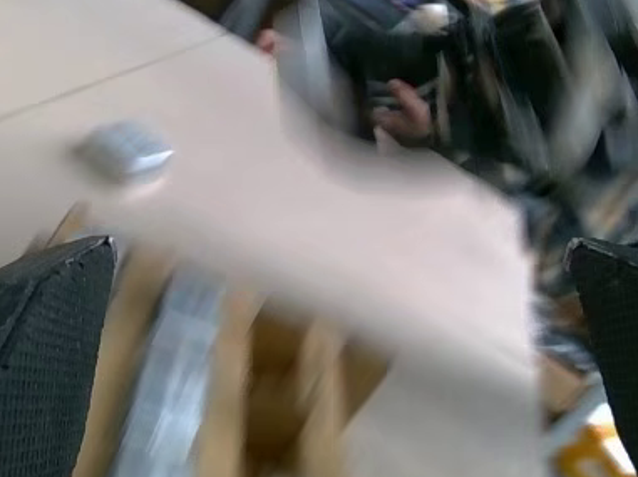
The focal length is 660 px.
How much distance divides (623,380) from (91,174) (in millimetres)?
369

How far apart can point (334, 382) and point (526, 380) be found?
233 millimetres

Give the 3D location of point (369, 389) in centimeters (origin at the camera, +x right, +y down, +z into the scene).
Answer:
(2.3, 7.0, 31.0)

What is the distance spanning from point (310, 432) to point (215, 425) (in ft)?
0.14

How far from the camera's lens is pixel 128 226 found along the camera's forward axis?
381 millimetres

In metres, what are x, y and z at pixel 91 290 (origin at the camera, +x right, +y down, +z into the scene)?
(-0.032, 0.007, 0.091)

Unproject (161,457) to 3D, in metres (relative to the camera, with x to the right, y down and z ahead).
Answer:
(-0.051, 0.071, 0.211)

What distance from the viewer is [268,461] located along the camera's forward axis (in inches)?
10.25

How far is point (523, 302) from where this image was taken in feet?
1.91

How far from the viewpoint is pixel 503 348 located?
0.49 meters

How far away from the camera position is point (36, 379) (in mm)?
70

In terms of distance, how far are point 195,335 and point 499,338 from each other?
309 millimetres

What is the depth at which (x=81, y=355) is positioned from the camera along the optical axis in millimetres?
86

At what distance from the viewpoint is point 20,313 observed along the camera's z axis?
68mm

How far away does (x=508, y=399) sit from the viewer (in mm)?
445

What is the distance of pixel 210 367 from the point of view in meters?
0.26

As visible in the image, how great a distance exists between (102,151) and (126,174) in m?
0.02

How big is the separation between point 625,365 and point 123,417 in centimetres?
17.4
